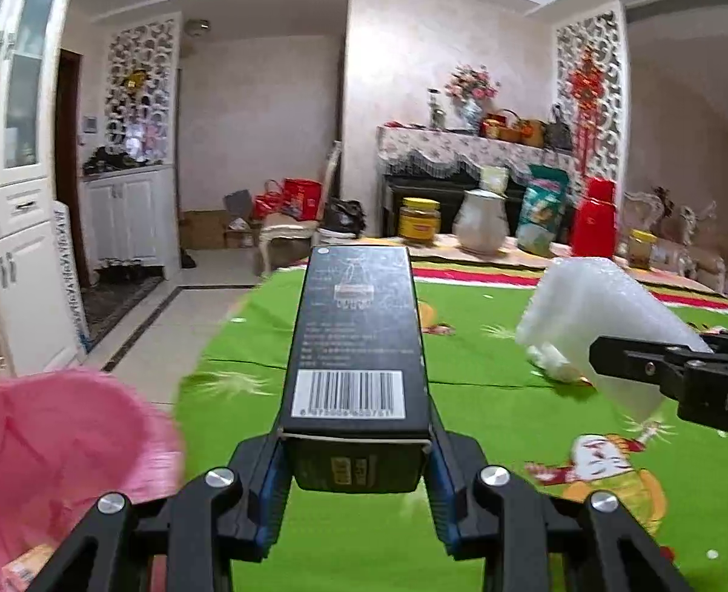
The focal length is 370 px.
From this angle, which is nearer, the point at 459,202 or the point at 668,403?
the point at 668,403

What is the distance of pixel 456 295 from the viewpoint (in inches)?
22.41

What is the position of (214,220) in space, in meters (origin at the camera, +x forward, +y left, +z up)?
(3.811, 1.634, 0.837)

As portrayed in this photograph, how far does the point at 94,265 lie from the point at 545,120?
4117mm

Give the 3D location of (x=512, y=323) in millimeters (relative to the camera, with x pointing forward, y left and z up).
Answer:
(481, -203, -35)

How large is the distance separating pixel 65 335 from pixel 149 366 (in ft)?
1.645

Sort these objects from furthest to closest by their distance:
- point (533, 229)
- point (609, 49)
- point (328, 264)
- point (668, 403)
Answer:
point (609, 49)
point (533, 229)
point (668, 403)
point (328, 264)

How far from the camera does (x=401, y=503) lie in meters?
0.205

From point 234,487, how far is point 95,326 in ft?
8.391

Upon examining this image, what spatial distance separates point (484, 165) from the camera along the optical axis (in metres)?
2.475

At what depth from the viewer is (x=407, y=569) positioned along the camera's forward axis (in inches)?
6.26

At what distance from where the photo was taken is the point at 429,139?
2.395 m

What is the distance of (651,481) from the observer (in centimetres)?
19.9

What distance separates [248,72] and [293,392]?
4.194 metres

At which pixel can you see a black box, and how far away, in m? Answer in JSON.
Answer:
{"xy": [356, 342], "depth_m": 0.105}

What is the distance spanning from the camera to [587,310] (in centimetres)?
16.0

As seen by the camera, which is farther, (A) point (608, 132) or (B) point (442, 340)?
(A) point (608, 132)

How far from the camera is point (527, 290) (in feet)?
2.033
